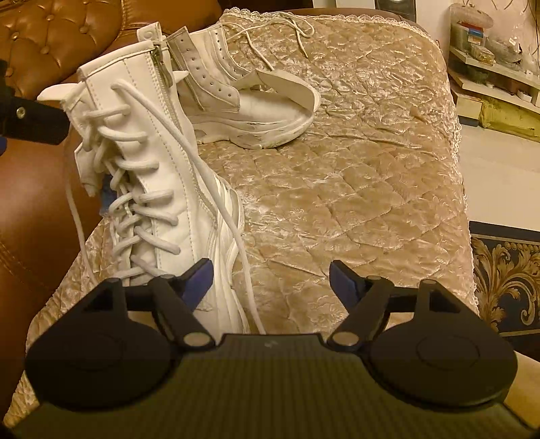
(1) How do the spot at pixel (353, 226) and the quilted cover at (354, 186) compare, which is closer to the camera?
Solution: spot at pixel (353, 226)
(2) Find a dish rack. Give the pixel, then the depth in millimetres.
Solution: Not in frame.
